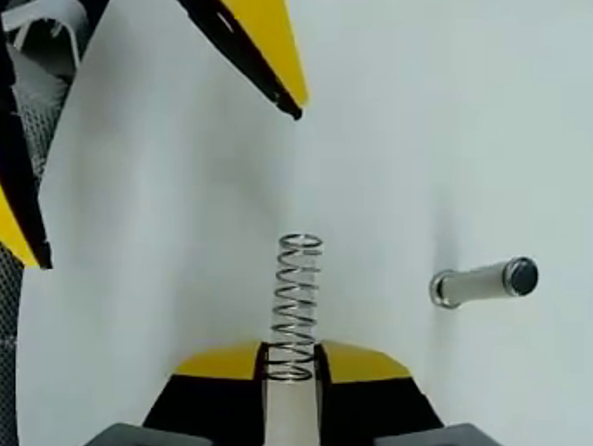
Measured point to point, pixel x=278, y=61 and the metal pin at pixel x=484, y=282 are 4in apart.
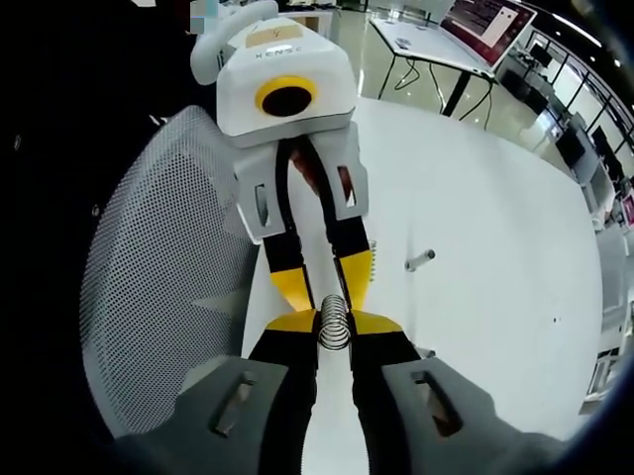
Measured point to point, pixel x=303, y=81 and pixel x=463, y=195 are 15in apart.
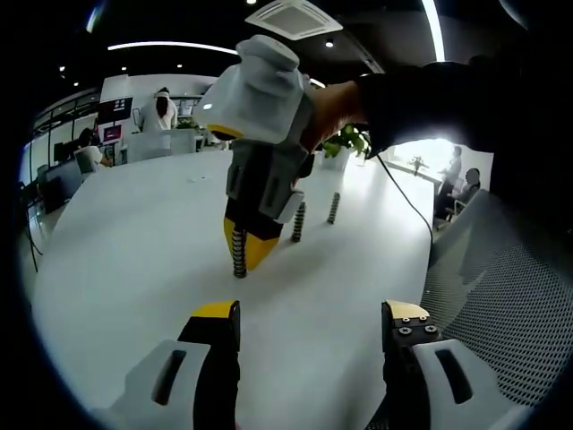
Measured point to point, pixel x=327, y=96 and the held pin at pixel x=239, y=253 are 7in apart.
